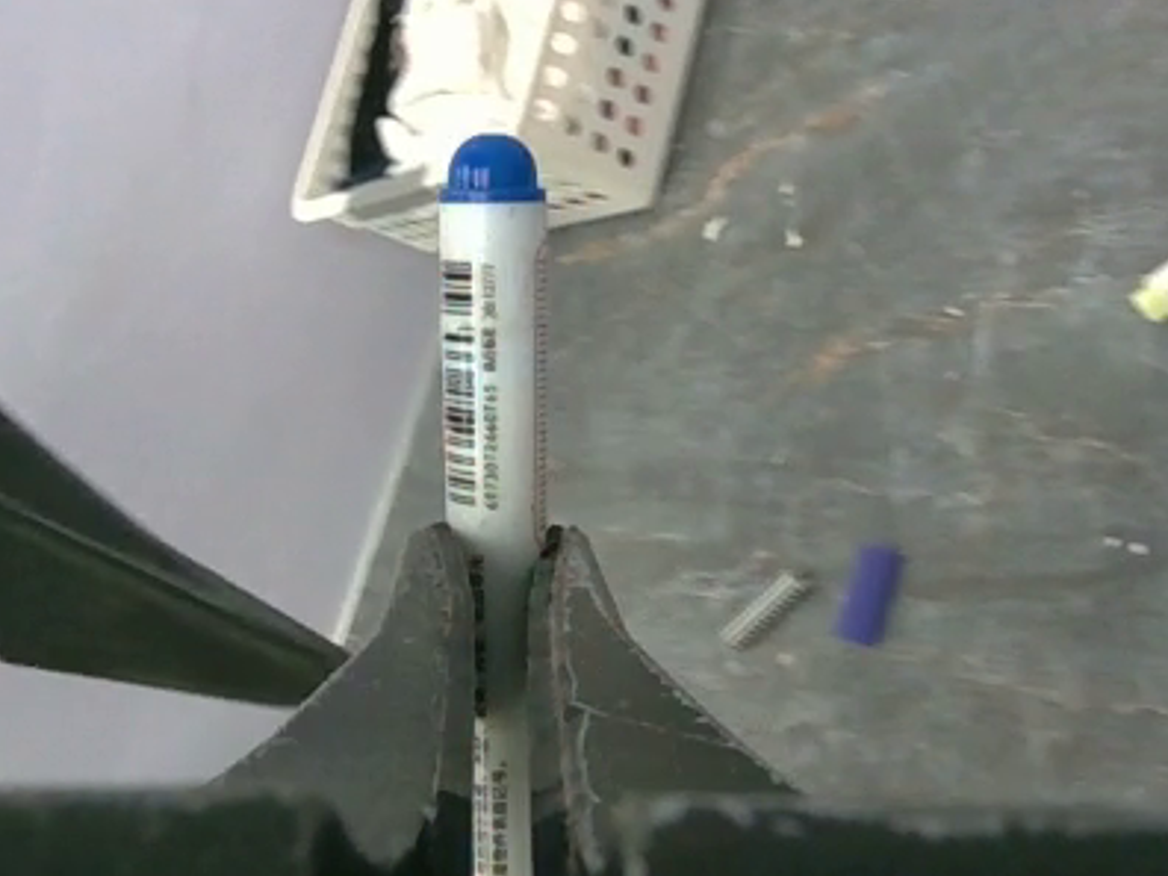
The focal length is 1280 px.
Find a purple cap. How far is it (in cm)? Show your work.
Pixel: (883, 561)
Endpoints: (855, 642), (882, 546)
Apparent size = sqrt((882 - 855)^2 + (642 - 546)^2) = 100 px
Real size: about 3.1 cm
Distance = focal length * real size / apparent size = 1280 * 3.1 / 100 = 39.7 cm
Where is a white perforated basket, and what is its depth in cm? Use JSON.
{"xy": [597, 119], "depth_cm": 52.9}
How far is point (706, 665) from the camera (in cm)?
44.4
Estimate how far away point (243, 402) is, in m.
0.692
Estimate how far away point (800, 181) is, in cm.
48.3
